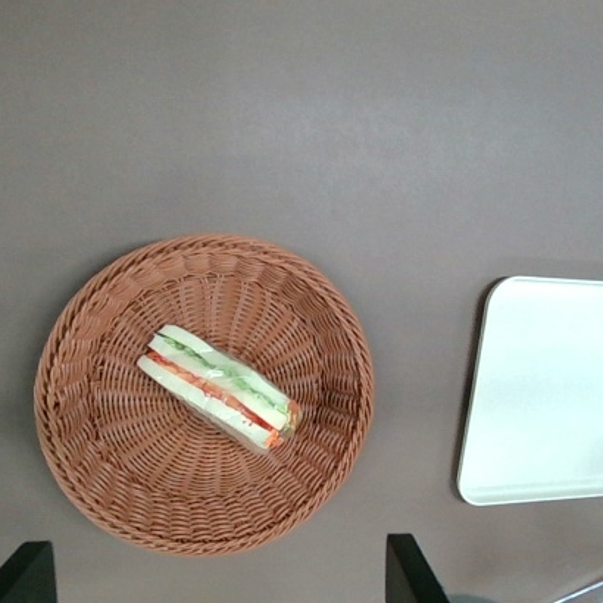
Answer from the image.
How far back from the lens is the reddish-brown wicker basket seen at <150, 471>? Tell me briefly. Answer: Depth: 0.540 m.
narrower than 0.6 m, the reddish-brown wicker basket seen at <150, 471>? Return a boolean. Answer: True
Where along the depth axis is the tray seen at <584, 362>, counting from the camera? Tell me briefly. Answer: Around 0.656 m.
